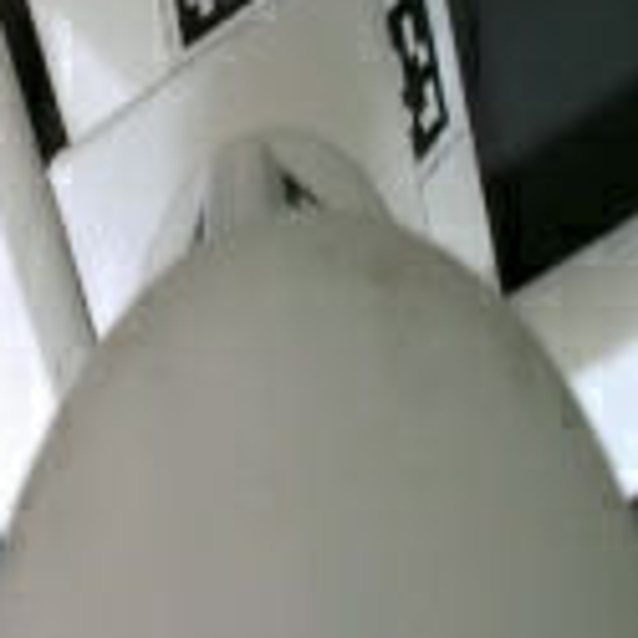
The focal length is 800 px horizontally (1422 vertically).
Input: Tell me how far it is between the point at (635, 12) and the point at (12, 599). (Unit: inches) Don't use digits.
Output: seven inches
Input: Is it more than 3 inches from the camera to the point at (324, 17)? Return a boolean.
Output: true
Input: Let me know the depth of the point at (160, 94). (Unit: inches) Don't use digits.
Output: five inches
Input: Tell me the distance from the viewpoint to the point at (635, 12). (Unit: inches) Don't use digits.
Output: eight inches
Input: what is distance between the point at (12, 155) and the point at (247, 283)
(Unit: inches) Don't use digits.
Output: five inches
